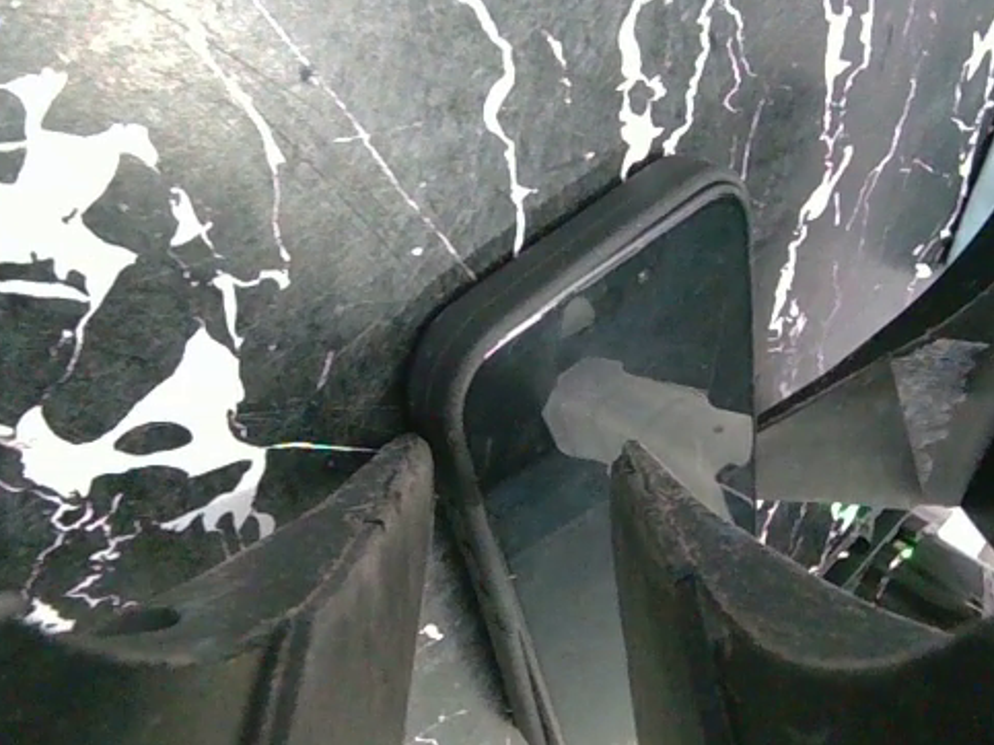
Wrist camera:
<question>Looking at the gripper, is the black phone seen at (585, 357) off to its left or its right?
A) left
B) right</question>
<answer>B</answer>
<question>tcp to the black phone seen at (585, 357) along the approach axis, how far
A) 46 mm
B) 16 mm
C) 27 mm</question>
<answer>B</answer>
